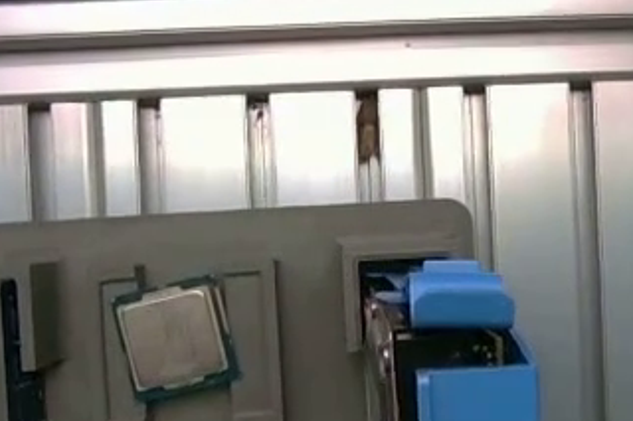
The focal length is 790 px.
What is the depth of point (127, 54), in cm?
28.3
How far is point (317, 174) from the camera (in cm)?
28.6
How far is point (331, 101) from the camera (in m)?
0.287
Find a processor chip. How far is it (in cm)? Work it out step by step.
Pixel: (177, 338)
Edge pixels: (165, 287), (186, 388)
Apparent size = sqrt((186 - 165)^2 + (388 - 287)^2) = 103 px
Physical size: about 3.5 cm
Distance from the camera = focal length * physical size / apparent size = 790 * 3.5 / 103 = 26.8 cm
